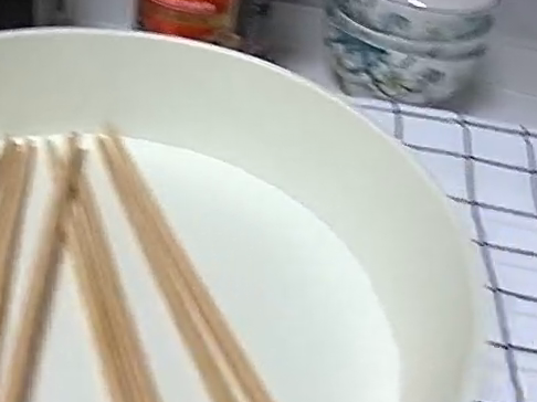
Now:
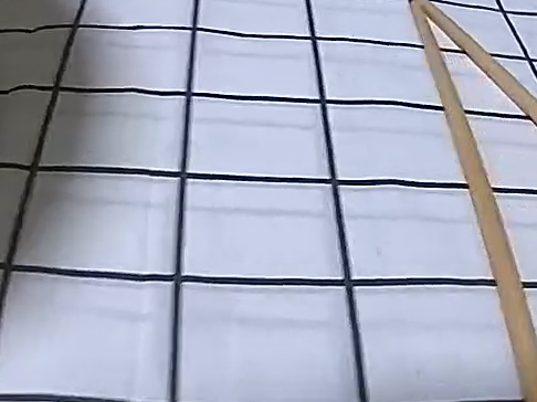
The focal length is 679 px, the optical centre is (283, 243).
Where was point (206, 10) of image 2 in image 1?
[496, 271]
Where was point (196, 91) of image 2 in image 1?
[510, 343]
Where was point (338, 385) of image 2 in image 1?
out of view
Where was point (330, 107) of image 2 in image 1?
out of view
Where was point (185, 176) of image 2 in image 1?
out of view
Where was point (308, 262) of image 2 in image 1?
out of view
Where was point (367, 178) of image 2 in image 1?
out of view
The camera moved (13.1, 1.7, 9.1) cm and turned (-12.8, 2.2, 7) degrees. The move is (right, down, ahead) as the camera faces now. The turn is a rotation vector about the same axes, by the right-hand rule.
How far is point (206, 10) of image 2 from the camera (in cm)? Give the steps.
Same point in image 1: (496, 271)
Lens distortion: too large to triangulate
Depth by eye ~ 26.6 cm
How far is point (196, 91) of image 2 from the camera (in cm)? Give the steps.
Same point in image 1: (510, 343)
Lens distortion: too large to triangulate
Depth by eye ~ 23.3 cm
